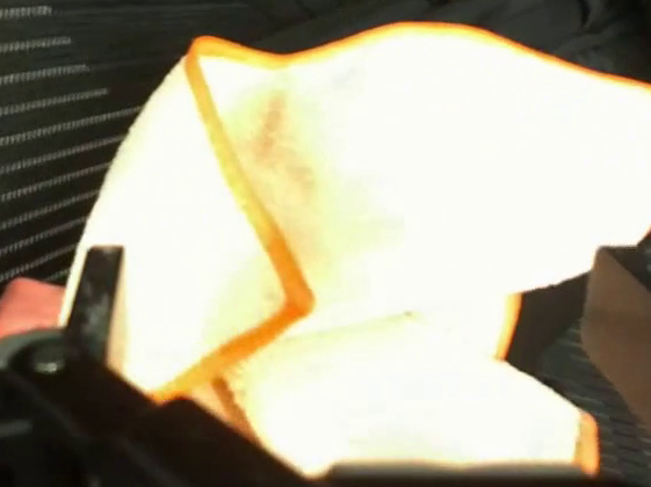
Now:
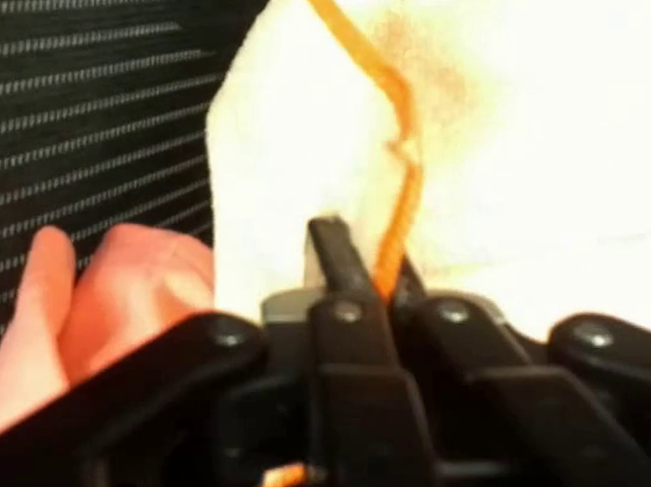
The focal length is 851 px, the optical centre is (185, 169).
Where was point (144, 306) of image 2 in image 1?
hidden
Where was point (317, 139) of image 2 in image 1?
[191, 217]
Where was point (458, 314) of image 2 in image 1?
moved
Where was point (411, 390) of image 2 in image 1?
on the gripper
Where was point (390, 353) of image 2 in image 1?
on the gripper
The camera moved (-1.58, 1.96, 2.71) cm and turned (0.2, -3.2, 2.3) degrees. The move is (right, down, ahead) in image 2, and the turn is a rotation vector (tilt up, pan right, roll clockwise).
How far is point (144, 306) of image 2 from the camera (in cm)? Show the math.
In image 1: hidden, so can't triangulate
Depth: about 20.4 cm
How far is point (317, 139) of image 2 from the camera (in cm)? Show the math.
In image 1: (191, 217)
Lens distortion: small
Without the rotation = (191, 217) rotated by (-0.2, 3.2, -2.3) degrees = (241, 219)
Disparity in y = 219 - 139 = 80 px
Pixels from centre = 219 - 169 = 50 px
Depth = (focal length * move down - pixels from centre * move ahead) / disparity = (851 * 1.96 - 50 * 2.71) / 80 = (1667.96 - 135.5) / 80 = 1532.46 / 80 = 19.2 cm
